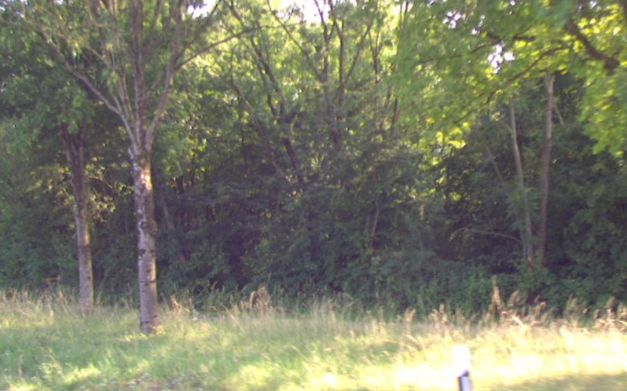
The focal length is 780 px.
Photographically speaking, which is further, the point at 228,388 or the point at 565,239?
the point at 565,239

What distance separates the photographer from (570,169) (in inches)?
931

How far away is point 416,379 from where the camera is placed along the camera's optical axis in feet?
32.8

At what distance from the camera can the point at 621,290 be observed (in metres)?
21.0

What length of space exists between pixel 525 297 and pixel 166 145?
36.0ft

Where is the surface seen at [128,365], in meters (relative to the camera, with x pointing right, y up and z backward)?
(-2.87, -2.56, -11.94)

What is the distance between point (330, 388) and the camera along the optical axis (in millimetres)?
9425

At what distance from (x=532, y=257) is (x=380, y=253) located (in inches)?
183

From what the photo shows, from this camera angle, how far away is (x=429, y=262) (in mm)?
24714

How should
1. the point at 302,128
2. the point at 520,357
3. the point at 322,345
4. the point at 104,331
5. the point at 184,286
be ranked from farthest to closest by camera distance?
1. the point at 302,128
2. the point at 184,286
3. the point at 104,331
4. the point at 322,345
5. the point at 520,357

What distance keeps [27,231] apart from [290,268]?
15.1m

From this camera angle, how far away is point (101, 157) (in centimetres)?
2927

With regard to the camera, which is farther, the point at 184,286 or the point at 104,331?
the point at 184,286

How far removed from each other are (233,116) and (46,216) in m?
10.9

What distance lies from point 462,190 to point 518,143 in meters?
3.44

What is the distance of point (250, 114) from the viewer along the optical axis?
98.3 ft

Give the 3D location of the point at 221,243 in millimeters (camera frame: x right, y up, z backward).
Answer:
(-3288, -1661, -27931)

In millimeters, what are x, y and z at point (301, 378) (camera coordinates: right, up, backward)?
(-164, -2363, -10237)

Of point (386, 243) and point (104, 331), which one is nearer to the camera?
point (104, 331)

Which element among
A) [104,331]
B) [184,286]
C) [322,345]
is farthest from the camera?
[184,286]

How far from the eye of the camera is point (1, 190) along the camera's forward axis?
127ft

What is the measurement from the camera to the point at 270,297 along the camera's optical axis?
1029 inches

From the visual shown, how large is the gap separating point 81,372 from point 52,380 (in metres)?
0.84
